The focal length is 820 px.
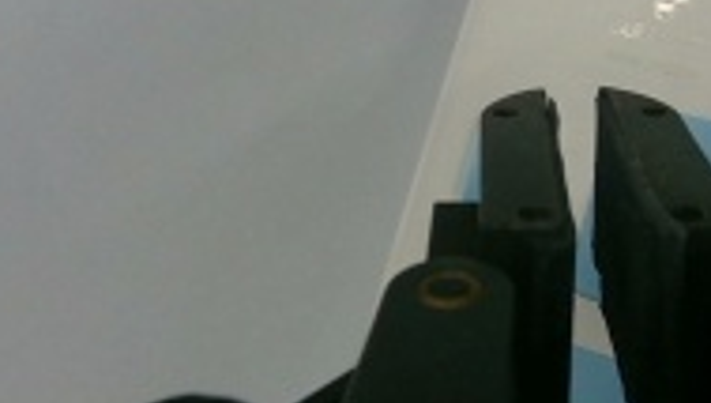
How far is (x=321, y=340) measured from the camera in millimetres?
182

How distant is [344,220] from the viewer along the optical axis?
18.3 centimetres

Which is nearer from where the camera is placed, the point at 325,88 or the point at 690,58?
the point at 690,58

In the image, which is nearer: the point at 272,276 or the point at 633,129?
the point at 633,129

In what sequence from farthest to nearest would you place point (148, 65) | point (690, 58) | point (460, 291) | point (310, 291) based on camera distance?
point (148, 65), point (310, 291), point (690, 58), point (460, 291)

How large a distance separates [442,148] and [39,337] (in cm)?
11.1

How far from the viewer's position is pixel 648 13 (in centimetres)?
13.5

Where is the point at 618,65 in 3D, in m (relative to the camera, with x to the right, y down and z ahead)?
(0.046, -0.023, 0.136)

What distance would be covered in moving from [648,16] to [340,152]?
77mm

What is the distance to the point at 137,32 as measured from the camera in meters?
0.206

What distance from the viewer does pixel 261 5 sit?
0.196 metres

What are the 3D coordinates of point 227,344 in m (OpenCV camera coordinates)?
(-0.026, 0.030, 0.190)

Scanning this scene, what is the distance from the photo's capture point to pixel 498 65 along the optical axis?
144mm

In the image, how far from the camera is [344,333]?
181 millimetres

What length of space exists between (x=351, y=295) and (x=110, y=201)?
0.063 meters

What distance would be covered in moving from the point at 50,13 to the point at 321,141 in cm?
8.1

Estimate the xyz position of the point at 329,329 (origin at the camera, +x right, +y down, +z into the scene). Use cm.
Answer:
(-0.5, 2.7, 18.2)

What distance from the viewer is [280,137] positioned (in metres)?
0.190

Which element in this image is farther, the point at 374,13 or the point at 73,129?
the point at 73,129

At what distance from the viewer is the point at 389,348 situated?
6.5 cm

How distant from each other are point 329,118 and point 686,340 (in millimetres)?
123

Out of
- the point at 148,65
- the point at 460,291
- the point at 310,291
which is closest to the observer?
the point at 460,291

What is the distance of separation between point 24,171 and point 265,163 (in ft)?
0.203
